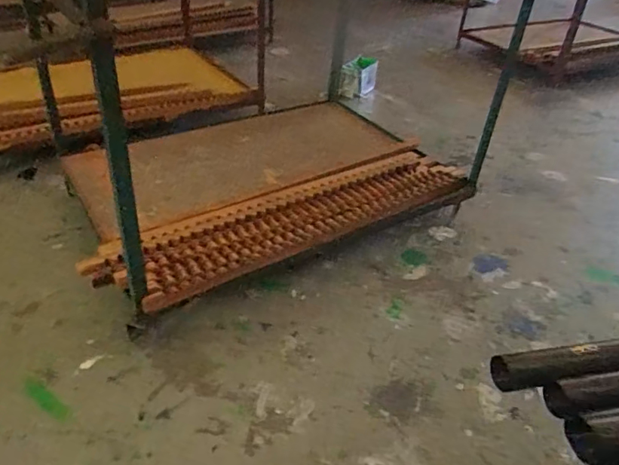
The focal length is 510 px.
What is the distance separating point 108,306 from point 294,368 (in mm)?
428

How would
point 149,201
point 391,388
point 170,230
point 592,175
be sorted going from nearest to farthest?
point 391,388
point 170,230
point 149,201
point 592,175

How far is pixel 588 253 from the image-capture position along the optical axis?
132.7 cm

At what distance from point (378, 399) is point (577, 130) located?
4.607 ft

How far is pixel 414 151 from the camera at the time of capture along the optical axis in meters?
1.437

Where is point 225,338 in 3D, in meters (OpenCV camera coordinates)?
(-0.174, 0.219, 1.074)

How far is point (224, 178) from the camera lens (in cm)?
138.2

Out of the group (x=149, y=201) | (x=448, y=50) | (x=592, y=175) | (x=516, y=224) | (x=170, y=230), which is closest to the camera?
(x=170, y=230)

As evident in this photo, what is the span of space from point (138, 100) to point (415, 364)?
46.70 inches

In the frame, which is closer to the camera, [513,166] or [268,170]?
[268,170]

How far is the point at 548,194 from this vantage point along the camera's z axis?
5.002 feet

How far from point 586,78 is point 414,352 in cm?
174.4

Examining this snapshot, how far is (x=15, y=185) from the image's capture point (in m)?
1.415

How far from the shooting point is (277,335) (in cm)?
108.6

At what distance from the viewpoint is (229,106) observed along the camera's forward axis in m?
1.685

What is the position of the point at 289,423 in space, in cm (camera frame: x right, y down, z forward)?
(-3.5, 34.3, 93.4)

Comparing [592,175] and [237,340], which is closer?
[237,340]

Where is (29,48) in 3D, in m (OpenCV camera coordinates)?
(-1.123, -0.737, 2.025)

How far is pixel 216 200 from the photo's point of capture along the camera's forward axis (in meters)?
1.258

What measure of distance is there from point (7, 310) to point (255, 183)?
643 mm

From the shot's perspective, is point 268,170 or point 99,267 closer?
point 99,267

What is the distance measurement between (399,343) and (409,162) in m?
0.543

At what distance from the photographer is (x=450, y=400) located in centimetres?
99.0
